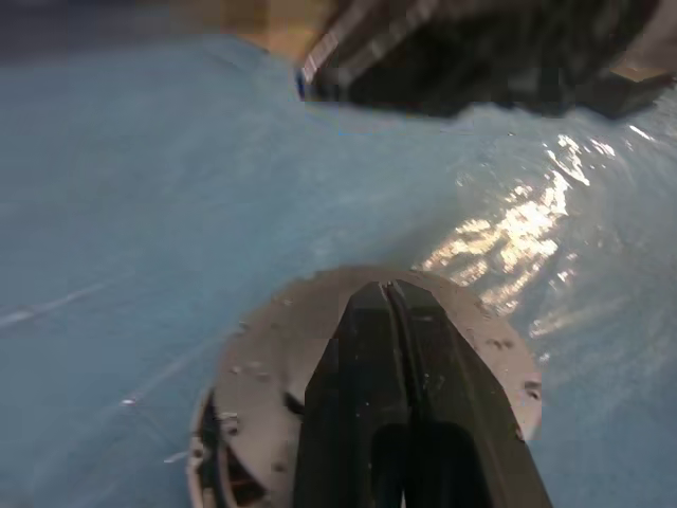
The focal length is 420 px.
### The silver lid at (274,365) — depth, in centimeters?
9.2cm

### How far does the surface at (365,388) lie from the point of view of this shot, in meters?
0.061m

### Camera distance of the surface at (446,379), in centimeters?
6.4cm

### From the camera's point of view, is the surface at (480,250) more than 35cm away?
nope

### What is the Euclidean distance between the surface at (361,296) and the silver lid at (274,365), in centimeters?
2.6cm

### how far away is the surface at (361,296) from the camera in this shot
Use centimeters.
8.3cm

